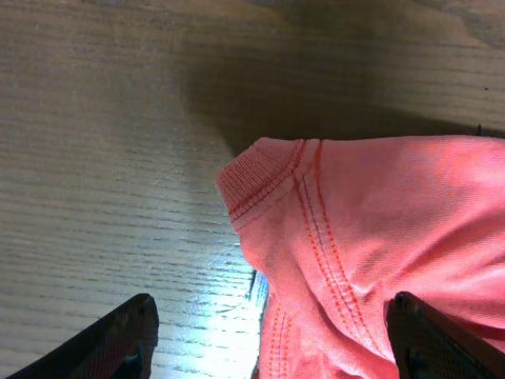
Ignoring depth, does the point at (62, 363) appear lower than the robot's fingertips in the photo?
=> Yes.
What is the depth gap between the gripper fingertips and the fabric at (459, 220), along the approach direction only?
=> 0.055 m.
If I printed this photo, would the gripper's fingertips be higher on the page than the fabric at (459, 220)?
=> No.
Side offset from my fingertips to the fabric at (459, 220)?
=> Right by 0.080 m.
